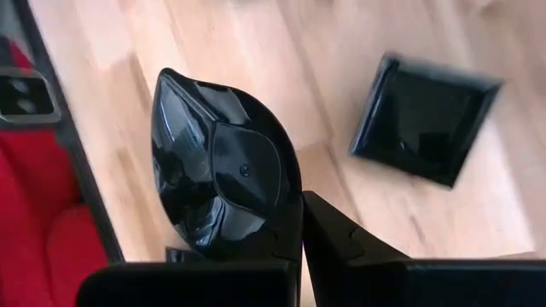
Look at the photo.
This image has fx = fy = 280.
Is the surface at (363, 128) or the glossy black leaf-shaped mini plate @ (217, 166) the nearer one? the glossy black leaf-shaped mini plate @ (217, 166)
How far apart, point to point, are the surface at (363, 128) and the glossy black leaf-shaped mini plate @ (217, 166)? 97 mm
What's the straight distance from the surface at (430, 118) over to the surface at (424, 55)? 38 mm
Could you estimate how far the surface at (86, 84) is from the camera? 249 mm
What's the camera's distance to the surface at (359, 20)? 173 mm
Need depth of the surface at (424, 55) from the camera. 164 mm
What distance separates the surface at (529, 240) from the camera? 160 mm
